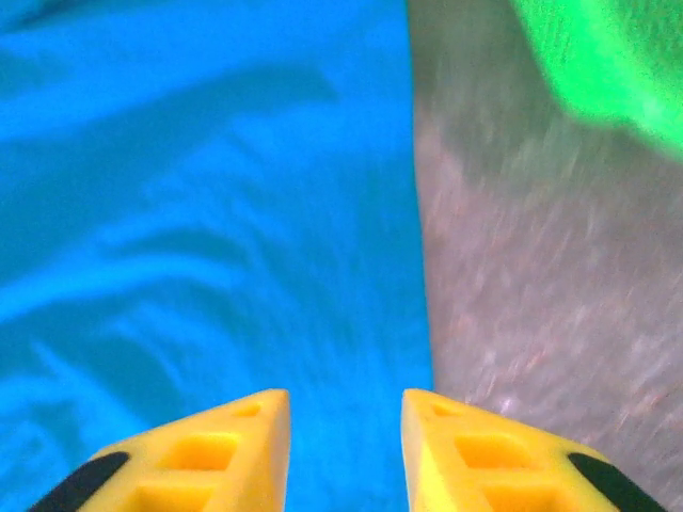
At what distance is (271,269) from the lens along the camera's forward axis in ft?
0.731

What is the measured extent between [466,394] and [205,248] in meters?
0.160

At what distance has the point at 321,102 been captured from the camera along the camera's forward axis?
8.53 inches

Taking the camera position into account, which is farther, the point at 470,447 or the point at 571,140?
the point at 571,140

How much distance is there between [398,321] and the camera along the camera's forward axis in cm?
22.4

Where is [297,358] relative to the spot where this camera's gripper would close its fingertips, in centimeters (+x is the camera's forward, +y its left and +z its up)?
(13.2, 2.7, -2.2)

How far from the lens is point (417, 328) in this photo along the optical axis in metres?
0.224

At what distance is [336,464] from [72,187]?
0.668 feet

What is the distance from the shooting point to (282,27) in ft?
0.703

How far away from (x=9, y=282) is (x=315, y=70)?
0.643 ft

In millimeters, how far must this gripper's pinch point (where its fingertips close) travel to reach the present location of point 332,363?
135

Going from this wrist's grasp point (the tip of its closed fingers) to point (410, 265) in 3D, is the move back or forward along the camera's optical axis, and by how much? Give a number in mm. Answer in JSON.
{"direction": "forward", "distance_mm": 129}

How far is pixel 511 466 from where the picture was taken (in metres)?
0.070

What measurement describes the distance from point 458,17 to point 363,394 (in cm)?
20.6

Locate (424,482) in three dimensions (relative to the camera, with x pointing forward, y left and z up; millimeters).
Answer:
(71, -13, -39)

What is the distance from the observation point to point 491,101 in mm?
217

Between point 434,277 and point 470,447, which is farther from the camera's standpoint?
point 434,277

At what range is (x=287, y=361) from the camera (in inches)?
8.89

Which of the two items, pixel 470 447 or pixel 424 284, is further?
pixel 424 284

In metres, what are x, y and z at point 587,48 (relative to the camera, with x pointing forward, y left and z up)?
(0.199, -0.116, 0.098)

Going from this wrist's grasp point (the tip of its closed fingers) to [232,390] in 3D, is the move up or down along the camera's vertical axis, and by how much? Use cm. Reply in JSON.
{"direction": "down", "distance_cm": 4.0}

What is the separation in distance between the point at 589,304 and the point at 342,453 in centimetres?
15.7

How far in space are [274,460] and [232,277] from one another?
0.508 ft

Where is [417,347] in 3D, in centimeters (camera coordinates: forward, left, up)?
(22.5, -3.9, -5.1)

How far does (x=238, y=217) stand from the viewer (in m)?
0.219
